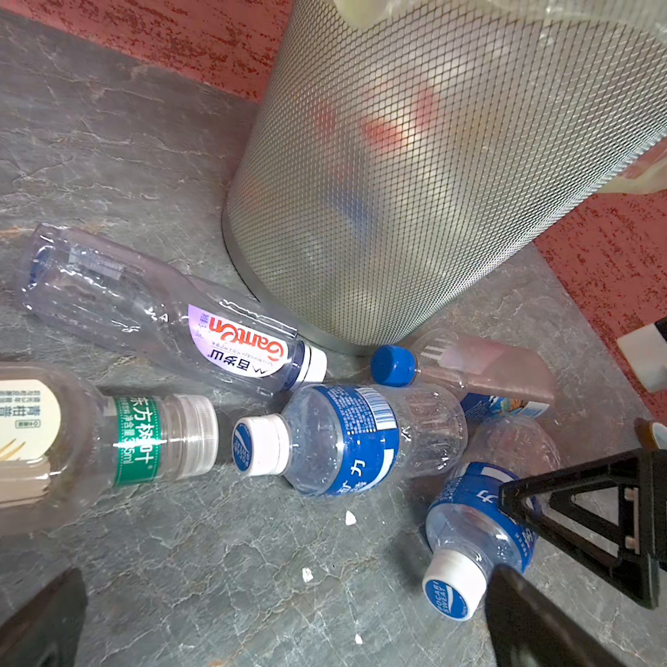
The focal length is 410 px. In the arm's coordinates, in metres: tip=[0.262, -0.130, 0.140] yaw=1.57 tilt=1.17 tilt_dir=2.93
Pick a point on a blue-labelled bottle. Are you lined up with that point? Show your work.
Blue-labelled bottle: at (347, 437)
Where the gripper would land if it went straight down: (153, 645)
Offset right in the picture ≈ 0.076 m
Offset up in the picture ≈ 0.087 m
Picture right, in the arm's axes = (cos(yaw), sin(yaw)) = (cos(1.57), sin(1.57)) = (0.001, 1.000)
Picture up, in the arm's axes = (-sin(yaw), cos(yaw)) = (-1.000, 0.001)
Move = offset right · picture right + offset up · picture up = 0.076 · (0.001, 1.000) + 0.087 · (-1.000, 0.001) = (-0.087, 0.076) m
Goal = tip + move = (0.262, -0.130) + (-0.087, 0.076) = (0.175, -0.054) m
Distance to move = √((-0.087)² + 0.076²) = 0.116 m
Lined up (within 0.02 m)? 0.116 ≥ 0.02, so no
